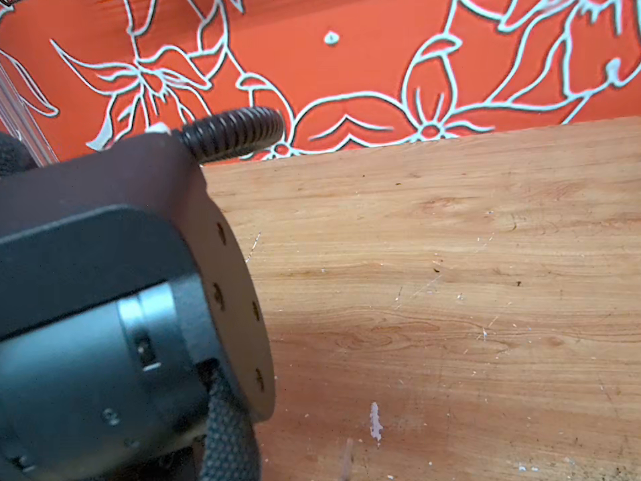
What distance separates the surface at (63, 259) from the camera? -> 81 mm
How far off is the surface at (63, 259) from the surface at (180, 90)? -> 715 mm
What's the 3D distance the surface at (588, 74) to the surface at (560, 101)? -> 38 mm
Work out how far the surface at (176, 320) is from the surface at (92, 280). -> 17 mm
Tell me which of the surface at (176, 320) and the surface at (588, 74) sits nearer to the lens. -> The surface at (176, 320)
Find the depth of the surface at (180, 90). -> 738 mm
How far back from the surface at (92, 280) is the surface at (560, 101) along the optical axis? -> 486 mm
